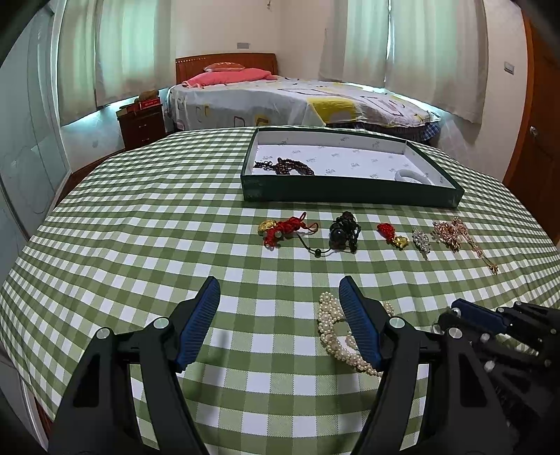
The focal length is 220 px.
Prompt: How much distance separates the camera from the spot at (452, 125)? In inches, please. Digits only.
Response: 45.3

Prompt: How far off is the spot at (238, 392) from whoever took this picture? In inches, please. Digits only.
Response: 3.9

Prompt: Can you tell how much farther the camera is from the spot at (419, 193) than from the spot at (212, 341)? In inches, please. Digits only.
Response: 4.5

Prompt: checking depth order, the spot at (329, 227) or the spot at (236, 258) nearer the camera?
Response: spot at (236, 258)

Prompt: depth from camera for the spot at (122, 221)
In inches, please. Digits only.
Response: 8.7

